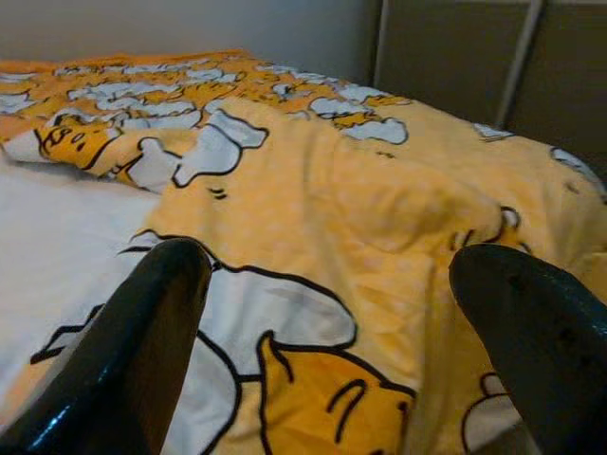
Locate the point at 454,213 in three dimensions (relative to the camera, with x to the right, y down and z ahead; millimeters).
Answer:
(150, -13, 377)

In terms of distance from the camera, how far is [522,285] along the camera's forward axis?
0.076 meters

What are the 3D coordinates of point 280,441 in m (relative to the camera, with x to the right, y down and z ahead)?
(-0.016, 0.166, 0.299)

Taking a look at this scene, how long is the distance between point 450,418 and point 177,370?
45.6cm

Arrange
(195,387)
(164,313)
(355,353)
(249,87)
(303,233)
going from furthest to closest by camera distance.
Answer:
(249,87) > (303,233) > (355,353) > (195,387) > (164,313)

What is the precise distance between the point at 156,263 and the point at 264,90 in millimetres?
914

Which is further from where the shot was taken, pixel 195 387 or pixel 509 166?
pixel 509 166

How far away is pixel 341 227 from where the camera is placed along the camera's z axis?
1.284 ft

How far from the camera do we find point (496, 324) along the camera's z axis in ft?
0.279

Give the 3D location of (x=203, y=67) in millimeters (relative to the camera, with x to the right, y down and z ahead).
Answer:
(-301, -488, 1181)

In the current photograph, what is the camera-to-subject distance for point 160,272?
79 millimetres

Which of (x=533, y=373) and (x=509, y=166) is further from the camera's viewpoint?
(x=509, y=166)

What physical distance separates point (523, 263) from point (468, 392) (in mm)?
423

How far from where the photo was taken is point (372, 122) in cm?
71.7

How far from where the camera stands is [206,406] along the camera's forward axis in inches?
11.19

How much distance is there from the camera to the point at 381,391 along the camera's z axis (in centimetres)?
31.8

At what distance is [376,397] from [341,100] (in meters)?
0.669

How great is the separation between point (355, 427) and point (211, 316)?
5.71 inches

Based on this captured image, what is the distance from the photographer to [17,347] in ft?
0.992

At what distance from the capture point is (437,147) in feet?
2.013

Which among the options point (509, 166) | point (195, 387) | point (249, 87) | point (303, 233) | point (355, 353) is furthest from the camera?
point (249, 87)

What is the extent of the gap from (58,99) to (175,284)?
0.973 meters

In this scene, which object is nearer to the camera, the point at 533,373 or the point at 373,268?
the point at 533,373
